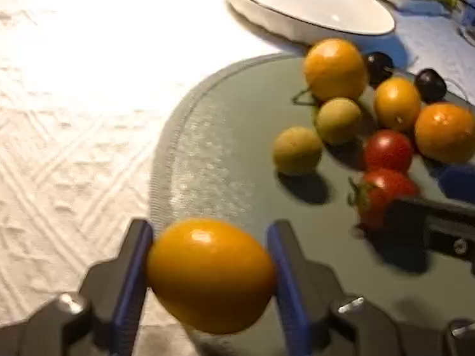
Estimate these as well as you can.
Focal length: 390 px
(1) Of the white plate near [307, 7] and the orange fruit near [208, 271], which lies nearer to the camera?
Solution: Should be the orange fruit.
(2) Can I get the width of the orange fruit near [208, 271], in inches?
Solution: roughly 1.4 in
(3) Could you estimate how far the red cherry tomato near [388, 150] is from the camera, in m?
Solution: That's 0.189 m.
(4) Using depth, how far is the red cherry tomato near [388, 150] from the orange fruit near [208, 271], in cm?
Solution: Approximately 13.6 cm.
